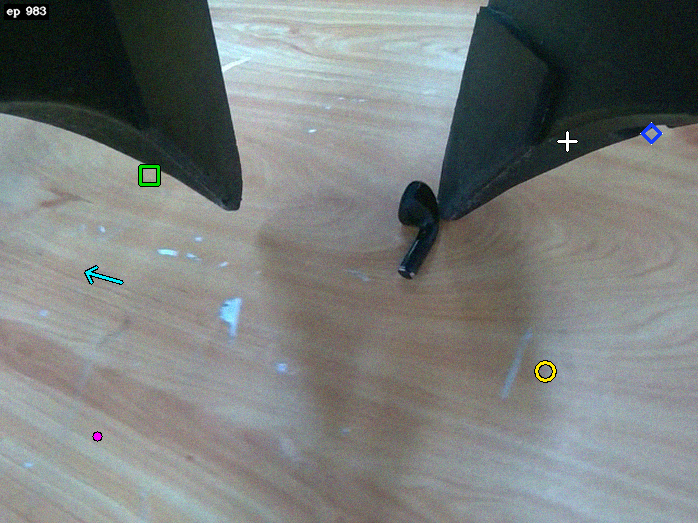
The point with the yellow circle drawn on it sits 119 millimetres from the camera.
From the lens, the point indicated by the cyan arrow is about 173 millimetres away.
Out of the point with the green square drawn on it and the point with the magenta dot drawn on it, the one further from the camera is the point with the green square drawn on it.
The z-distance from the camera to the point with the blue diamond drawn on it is 149 millimetres.
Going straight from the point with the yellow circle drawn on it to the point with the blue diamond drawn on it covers 97 millimetres.
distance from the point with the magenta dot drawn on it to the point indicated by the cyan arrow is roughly 68 millimetres
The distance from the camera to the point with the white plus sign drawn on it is 81 millimetres.
